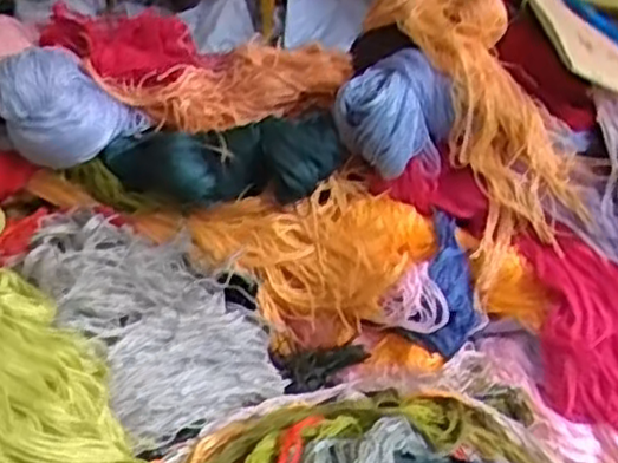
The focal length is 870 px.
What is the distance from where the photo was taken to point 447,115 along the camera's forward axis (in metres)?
0.72

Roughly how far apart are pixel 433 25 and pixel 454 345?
0.26 metres

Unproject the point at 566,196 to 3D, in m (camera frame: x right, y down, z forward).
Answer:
(0.216, -0.029, 0.723)

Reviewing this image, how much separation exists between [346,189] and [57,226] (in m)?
0.24

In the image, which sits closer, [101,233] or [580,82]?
[101,233]

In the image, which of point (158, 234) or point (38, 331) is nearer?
point (38, 331)

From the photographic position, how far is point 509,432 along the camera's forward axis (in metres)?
0.62

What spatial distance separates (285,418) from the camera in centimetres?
57.8

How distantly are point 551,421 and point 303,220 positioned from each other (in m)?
0.25

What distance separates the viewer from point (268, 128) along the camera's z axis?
723 millimetres

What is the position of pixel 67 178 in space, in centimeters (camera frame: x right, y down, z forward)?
(-20.7, -4.5, 75.2)

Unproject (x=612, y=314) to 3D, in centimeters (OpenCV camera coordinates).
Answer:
(24.0, 6.6, 68.2)

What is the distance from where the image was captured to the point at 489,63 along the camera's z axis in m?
0.72

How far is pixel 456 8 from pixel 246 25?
7.384 feet

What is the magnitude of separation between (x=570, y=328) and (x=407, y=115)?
8.39 inches

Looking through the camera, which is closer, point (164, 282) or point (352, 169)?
point (164, 282)

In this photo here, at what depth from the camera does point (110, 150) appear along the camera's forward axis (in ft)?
2.42

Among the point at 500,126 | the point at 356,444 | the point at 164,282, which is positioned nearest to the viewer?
the point at 356,444

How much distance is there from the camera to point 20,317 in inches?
21.32

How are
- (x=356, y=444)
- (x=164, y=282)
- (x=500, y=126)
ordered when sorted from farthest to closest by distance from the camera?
(x=500, y=126), (x=164, y=282), (x=356, y=444)

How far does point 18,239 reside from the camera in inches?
27.76

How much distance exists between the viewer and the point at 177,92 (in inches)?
29.83

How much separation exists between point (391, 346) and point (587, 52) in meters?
0.30
